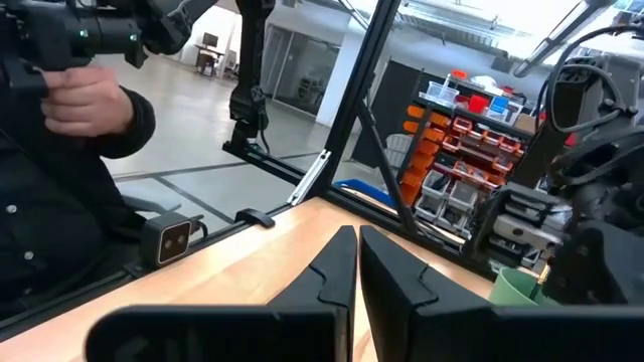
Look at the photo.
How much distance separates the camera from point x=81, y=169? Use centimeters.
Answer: 55.6 centimeters
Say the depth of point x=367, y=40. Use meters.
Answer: 0.651 meters
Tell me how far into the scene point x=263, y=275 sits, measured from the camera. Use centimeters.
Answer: 41.1 centimeters
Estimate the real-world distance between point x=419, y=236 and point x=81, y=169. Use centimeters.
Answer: 63.8 centimeters
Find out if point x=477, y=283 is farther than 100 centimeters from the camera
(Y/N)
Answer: N
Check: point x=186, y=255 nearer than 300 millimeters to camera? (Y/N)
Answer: N
